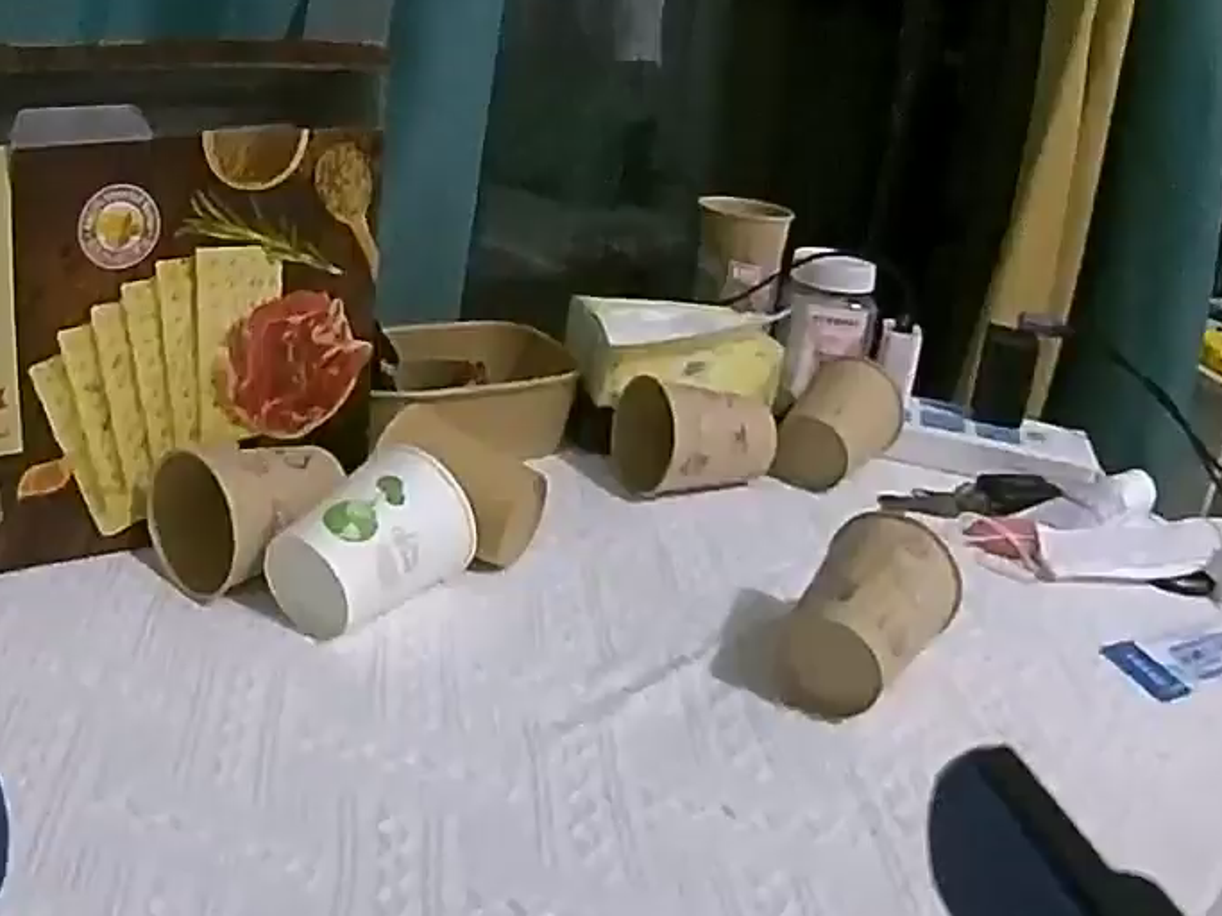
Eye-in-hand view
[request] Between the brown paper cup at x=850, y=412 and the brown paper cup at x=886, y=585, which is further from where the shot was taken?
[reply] The brown paper cup at x=850, y=412.
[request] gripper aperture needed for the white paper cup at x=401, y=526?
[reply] 61 millimeters.
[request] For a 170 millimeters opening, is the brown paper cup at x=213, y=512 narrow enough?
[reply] Yep.
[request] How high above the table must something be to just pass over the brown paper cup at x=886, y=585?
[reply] 70 millimeters.
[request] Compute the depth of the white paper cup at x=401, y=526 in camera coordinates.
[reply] 509 millimeters.
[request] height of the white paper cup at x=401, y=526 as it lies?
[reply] 65 millimeters.
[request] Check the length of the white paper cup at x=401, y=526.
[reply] 103 millimeters.
